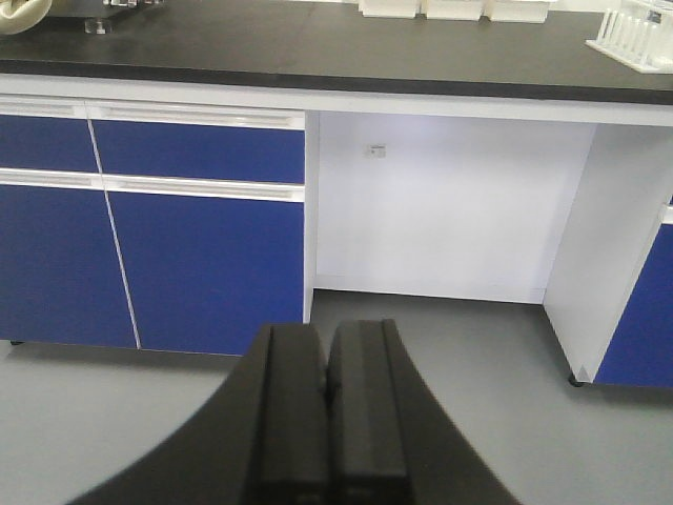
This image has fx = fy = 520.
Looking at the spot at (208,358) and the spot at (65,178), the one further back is the spot at (208,358).
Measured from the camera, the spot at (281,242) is 106.4 cm away.
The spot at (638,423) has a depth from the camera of 112.8 cm.
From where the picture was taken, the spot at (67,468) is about 103.5 cm away.
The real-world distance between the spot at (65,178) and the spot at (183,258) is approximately 27.2 cm.
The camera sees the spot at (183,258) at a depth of 110.0 cm.
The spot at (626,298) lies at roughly 102.8 cm from the camera.
